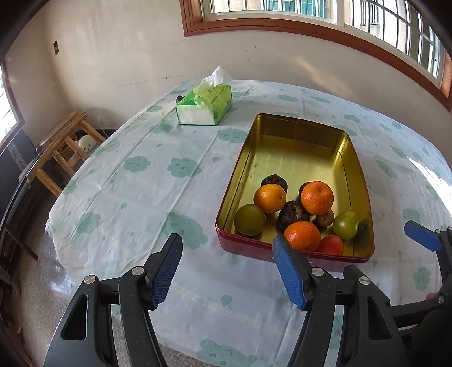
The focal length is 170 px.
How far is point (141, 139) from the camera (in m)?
0.358
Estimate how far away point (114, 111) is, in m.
1.236
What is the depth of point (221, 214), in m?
0.174
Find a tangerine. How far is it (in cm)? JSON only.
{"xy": [302, 235], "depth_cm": 15.8}
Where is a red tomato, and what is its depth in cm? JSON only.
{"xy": [332, 245], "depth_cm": 15.9}
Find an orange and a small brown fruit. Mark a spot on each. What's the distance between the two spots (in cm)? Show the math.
Orange: at (269, 198), depth ≈ 18.9 cm
Small brown fruit: at (273, 179), depth ≈ 22.5 cm
Gap across the image ≈ 2.8 cm
Depth gap = 22.5 - 18.9 = 3.6 cm
Straight-line distance = sqrt(gap across the image^2 + depth gap^2) = sqrt(2.8^2 + 3.6^2) = 4.6 cm
